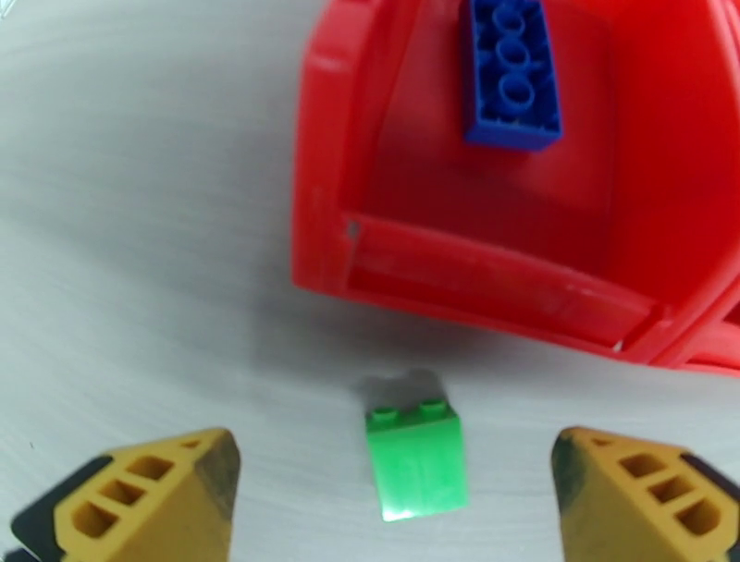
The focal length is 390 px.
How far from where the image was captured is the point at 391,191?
0.13 meters

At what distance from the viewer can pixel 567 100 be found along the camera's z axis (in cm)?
14.0

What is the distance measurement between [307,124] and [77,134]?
14.6cm

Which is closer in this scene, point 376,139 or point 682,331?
point 682,331

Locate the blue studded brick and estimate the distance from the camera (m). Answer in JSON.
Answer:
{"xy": [513, 78], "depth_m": 0.114}

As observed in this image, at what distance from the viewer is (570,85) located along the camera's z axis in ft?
0.46

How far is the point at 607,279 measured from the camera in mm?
132

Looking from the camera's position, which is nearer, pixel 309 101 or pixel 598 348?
pixel 309 101

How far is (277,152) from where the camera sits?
13.1 cm

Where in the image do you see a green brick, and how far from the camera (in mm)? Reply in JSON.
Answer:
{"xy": [415, 458], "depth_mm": 116}

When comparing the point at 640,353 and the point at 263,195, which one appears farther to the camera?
the point at 263,195

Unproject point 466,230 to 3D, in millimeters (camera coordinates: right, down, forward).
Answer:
(27, -14, 133)

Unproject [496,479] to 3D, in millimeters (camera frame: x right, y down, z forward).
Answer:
(43, 84, 133)

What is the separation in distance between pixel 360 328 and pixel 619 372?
11.2cm

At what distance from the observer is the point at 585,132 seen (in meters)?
0.14

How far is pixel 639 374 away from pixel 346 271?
14.0 cm

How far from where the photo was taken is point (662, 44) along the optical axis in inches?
4.04

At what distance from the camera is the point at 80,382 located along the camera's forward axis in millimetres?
119

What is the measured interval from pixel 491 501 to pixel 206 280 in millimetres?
141

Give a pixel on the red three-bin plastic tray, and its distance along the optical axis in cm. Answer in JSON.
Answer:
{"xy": [481, 277], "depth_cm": 9.4}
